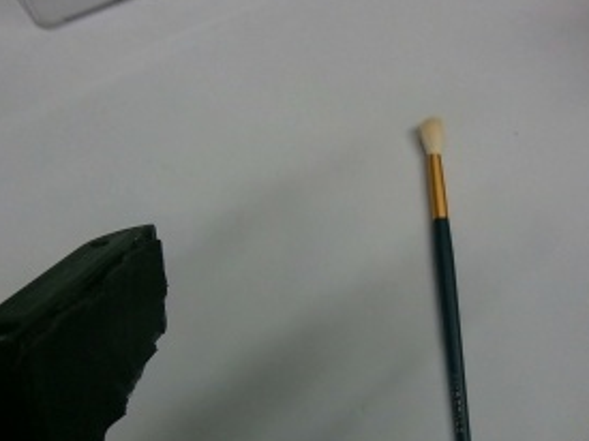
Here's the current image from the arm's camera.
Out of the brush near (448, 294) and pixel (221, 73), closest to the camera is the brush near (448, 294).
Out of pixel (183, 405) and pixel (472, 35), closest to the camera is pixel (183, 405).
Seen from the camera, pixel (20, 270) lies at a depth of 7.9 inches.
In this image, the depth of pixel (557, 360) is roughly 7.9 inches.
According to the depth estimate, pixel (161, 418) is 7.1 inches from the camera.
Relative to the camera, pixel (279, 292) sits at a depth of 8.0 inches.
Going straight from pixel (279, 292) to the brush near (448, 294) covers 3.0 inches.
